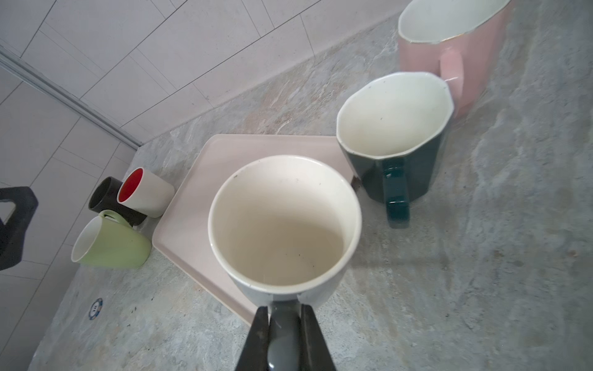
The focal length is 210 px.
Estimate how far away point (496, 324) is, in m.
0.168
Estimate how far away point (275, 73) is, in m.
0.540
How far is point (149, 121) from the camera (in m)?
0.721
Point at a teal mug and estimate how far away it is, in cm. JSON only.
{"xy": [394, 117], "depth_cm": 20.7}
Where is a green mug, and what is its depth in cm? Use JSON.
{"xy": [110, 245], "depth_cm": 38.2}
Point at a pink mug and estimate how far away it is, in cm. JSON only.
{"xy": [452, 41], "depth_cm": 17.1}
